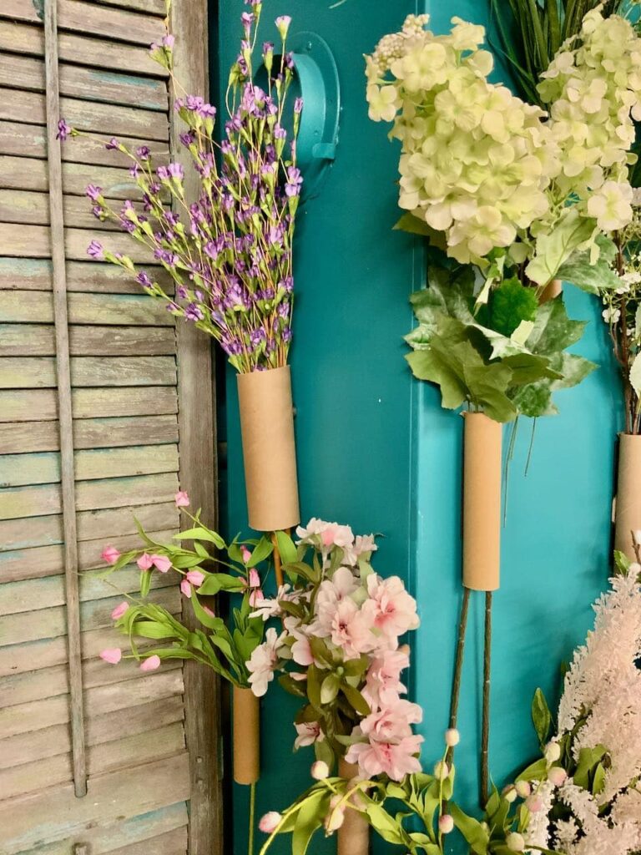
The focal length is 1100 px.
Can the hand, opened 71 mm, get around the pink blossom cluster at (347,639)? (Y/N) Answer: N.
Do you know how wide the green leaf at (541,716) is? Answer: 22 mm.
From this photo, how wide is the flower arrangement in tube at (213,628)? Answer: 199 mm.
With the gripper opened to 64 mm, will the cardboard tube at (482,502) fit between the fingers? (Y/N) Answer: Y.
Is the pink blossom cluster at (347,639) or the flower arrangement in tube at (213,628) the larger object? Answer: The flower arrangement in tube.
What distance separates the pink blossom cluster at (347,639) from the cardboard tube at (482,502)? Answer: 199 mm.
Which spans more at its longest, the cardboard tube at (482,502) or the pink cherry blossom at (386,757)? Answer: The cardboard tube.
how long is the thing, the green leaf at (541,716) Answer: 63 mm.
